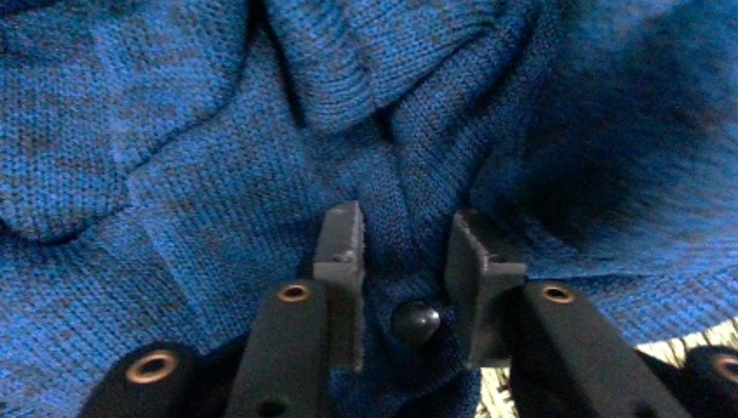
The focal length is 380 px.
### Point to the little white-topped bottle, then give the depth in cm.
No little white-topped bottle in view, so I can't say.

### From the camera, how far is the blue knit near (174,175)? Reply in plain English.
About 9.2cm.

